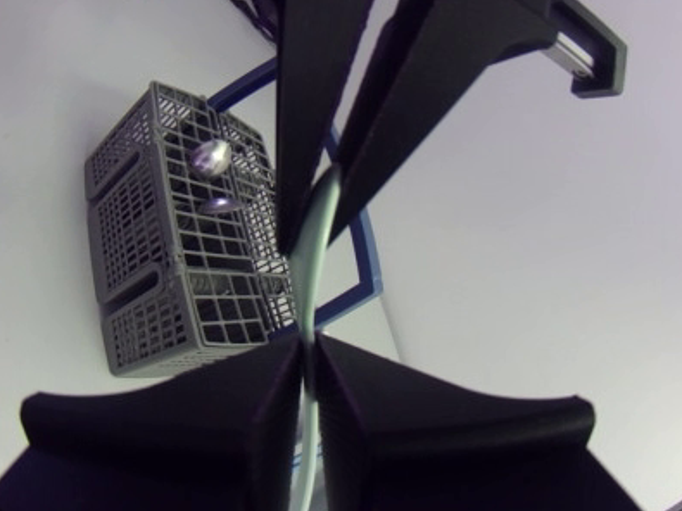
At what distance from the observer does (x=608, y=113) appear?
640 millimetres

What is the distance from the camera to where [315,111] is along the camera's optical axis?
3.00 inches

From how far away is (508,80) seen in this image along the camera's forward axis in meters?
0.76

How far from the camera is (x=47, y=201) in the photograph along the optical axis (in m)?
0.26

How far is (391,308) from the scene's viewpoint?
2.735 ft

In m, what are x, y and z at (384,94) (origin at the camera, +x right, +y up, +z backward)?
(0.010, 0.034, -0.078)

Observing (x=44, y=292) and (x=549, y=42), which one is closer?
(x=549, y=42)

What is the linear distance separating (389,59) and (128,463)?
0.09 meters

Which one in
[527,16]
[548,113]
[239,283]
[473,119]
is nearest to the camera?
[527,16]

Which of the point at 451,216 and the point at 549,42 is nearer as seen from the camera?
the point at 549,42

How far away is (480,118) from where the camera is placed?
784mm

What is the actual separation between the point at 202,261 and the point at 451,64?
213 mm

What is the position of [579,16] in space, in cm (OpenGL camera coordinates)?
(7.4, 7.1, -8.6)

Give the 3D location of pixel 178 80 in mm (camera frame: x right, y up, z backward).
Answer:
(-239, 261, -508)

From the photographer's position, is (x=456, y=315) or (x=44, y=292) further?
(x=456, y=315)

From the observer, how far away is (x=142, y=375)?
275 mm

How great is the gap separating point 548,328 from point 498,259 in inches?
6.73

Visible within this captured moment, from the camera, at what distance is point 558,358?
652mm

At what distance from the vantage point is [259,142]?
38.2 centimetres

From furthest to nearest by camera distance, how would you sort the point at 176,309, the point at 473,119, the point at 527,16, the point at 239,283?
the point at 473,119, the point at 239,283, the point at 176,309, the point at 527,16

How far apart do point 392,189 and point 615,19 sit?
2.288ft

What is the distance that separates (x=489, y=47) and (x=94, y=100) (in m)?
0.43

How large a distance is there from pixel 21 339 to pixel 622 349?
0.86m
